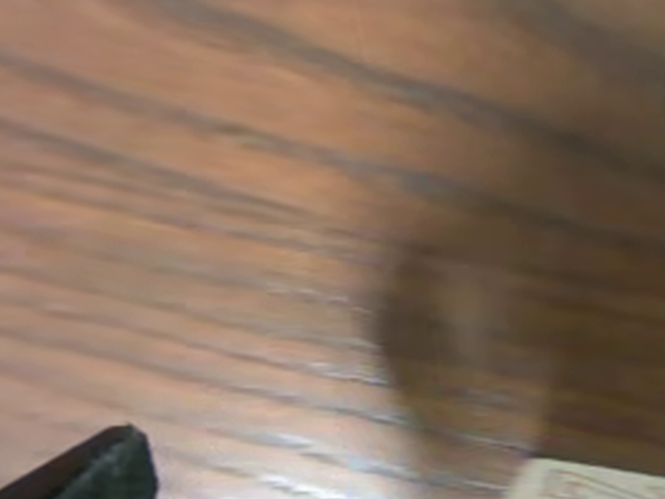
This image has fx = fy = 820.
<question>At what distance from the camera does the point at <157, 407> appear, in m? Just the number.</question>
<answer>0.148</answer>
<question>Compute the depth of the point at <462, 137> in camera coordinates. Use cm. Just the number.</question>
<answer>13.1</answer>
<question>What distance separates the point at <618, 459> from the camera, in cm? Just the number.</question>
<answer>12.1</answer>
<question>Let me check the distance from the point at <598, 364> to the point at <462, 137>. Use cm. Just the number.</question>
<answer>4.2</answer>
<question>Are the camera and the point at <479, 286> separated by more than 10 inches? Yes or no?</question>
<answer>No.</answer>
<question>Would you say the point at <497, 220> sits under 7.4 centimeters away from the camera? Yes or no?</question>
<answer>No.</answer>
